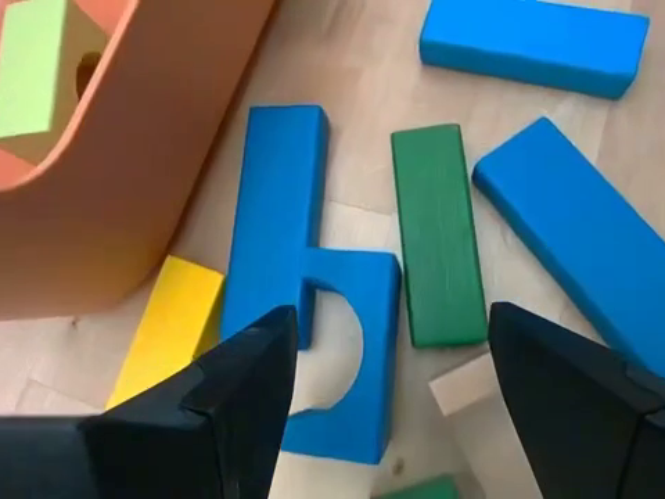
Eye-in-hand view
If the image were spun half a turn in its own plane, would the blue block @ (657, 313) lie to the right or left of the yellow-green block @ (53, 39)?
left

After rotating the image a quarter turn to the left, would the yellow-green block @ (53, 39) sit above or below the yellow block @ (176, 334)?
below

